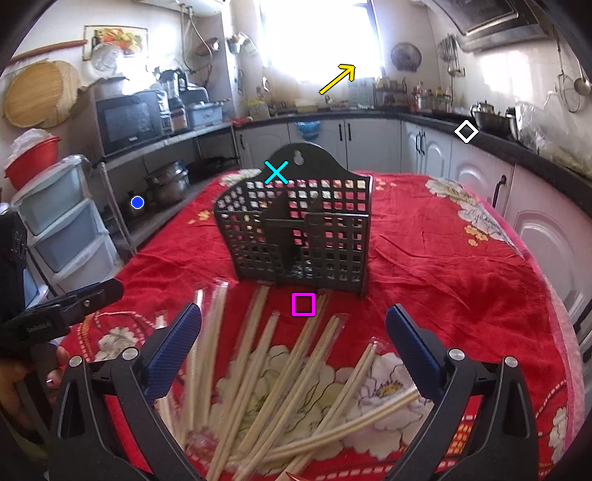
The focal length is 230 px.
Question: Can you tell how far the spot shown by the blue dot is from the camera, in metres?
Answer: 1.004 meters.

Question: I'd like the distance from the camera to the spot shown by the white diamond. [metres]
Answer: 0.495 meters.

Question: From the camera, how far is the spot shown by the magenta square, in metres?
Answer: 0.258 meters.

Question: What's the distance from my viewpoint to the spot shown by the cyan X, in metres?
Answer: 0.279 meters.

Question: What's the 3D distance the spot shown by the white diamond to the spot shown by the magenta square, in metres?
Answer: 0.718 meters.

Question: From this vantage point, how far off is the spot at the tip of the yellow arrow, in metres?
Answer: 1.602 meters.

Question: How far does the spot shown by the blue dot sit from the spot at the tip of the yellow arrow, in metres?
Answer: 2.076 meters.

